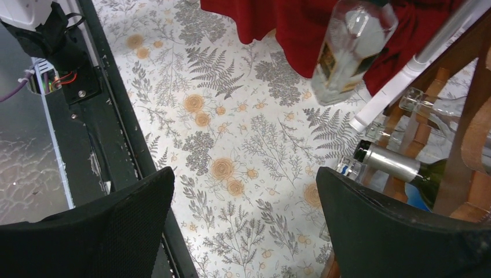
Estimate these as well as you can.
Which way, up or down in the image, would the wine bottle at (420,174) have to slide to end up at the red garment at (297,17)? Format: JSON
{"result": "up"}
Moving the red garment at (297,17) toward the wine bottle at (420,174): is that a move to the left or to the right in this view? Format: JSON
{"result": "right"}
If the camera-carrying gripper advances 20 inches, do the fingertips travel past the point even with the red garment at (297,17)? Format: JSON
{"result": true}
